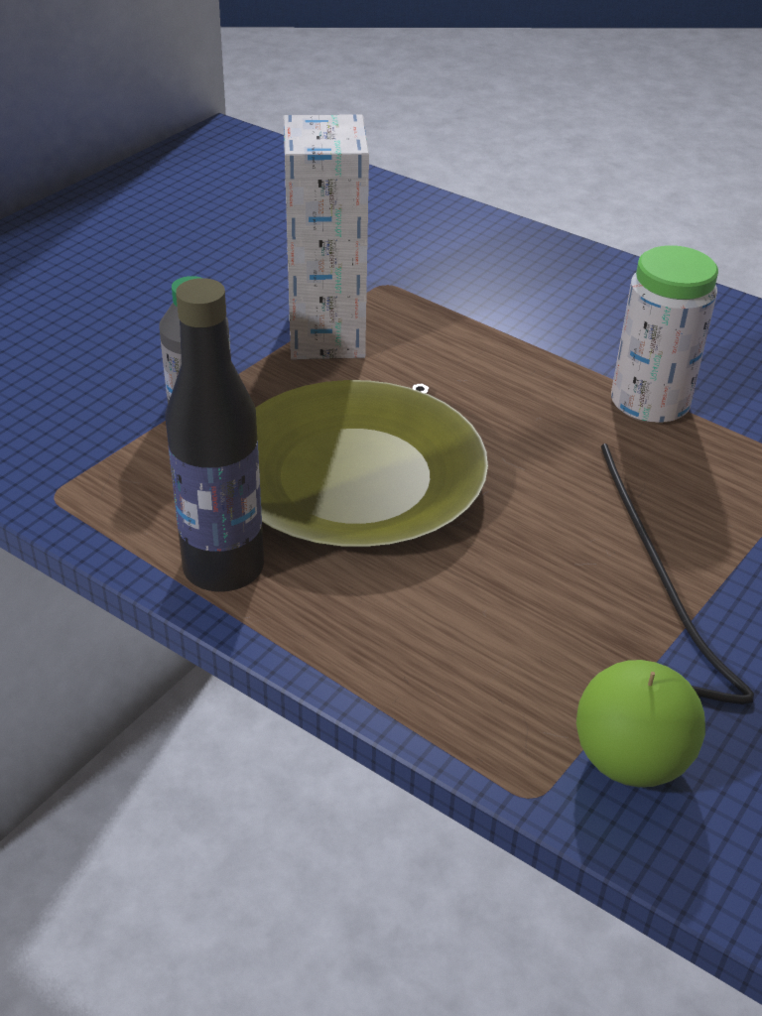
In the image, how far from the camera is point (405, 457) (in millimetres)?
996

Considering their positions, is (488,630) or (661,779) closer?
(661,779)

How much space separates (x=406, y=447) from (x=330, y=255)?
179mm

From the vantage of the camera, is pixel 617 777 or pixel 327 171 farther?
pixel 327 171

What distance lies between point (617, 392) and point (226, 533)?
1.266 ft

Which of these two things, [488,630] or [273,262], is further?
[273,262]

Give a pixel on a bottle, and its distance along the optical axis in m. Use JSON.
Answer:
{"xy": [213, 448], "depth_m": 0.796}

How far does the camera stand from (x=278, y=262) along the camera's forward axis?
1.236m

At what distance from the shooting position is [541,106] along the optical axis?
3.726 metres

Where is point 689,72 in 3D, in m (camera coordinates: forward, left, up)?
(3.956, -0.995, 1.405)

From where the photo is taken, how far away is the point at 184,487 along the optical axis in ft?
2.707

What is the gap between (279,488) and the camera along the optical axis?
96.1 centimetres

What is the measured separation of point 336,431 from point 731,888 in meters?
0.485

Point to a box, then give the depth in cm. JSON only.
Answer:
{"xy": [326, 234], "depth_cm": 102.5}

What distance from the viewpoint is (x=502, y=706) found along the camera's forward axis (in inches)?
31.79

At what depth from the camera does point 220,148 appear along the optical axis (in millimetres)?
1430

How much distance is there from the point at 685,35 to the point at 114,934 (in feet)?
12.005

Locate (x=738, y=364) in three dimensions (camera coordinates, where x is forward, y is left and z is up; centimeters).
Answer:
(111.7, -32.6, 13.1)

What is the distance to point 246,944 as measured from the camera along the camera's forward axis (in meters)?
1.634
